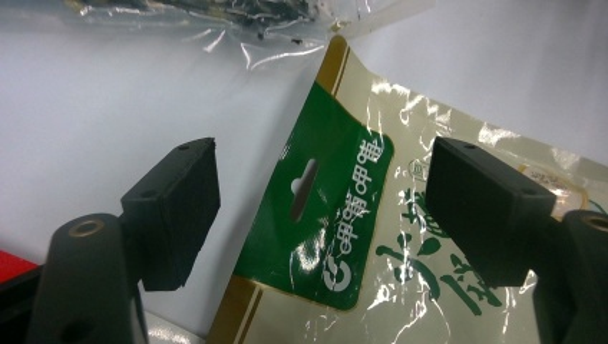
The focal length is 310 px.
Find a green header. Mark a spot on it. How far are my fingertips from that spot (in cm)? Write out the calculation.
Where the fingertips would meet: at (317, 159), depth ≈ 10.8 cm
Green header: at (323, 215), depth ≈ 11.6 cm
Ahead = object depth - fingertip depth = 11.6 - 10.8 = 0.8 cm
Right of the fingertips ≈ 0.3 cm
Down from the fingertips ≈ 2.1 cm
Distance = √(ahead² + right² + down²) = √(0.8² + 0.3² + 2.1²) = 2.3 cm
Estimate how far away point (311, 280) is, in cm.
10.9
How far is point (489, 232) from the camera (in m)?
0.08
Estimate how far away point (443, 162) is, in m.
0.10
